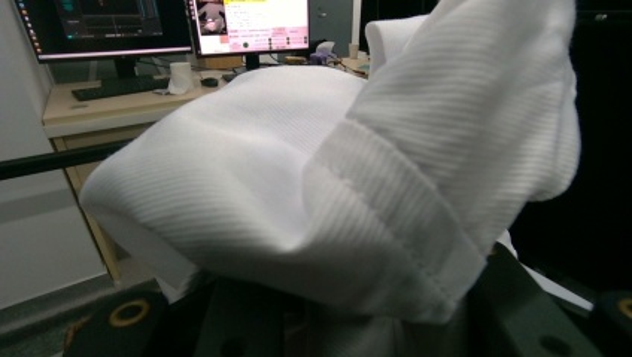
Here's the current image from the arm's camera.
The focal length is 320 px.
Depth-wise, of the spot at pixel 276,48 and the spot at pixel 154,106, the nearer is the spot at pixel 154,106.
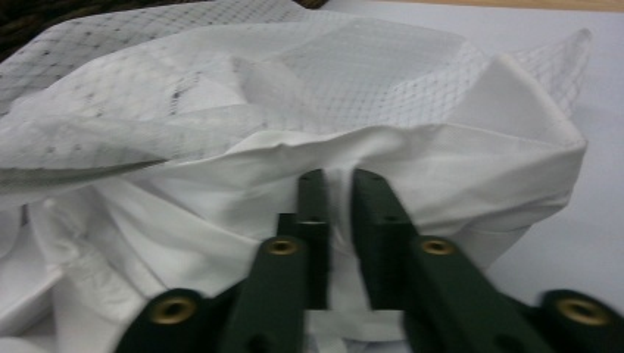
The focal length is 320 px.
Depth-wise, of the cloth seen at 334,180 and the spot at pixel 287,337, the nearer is the spot at pixel 287,337.
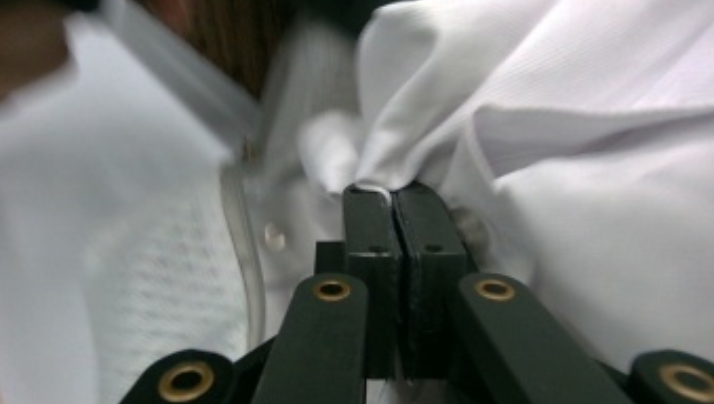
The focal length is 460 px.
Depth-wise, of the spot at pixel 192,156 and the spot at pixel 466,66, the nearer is the spot at pixel 466,66.
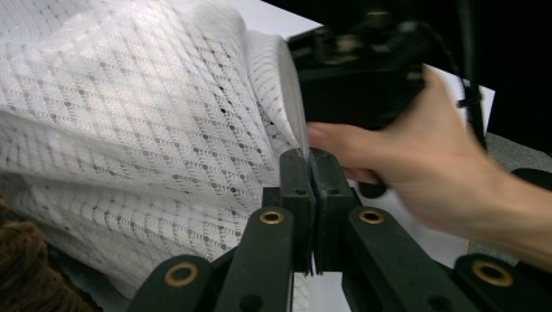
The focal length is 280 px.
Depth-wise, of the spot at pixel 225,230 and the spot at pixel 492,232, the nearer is the spot at pixel 225,230.
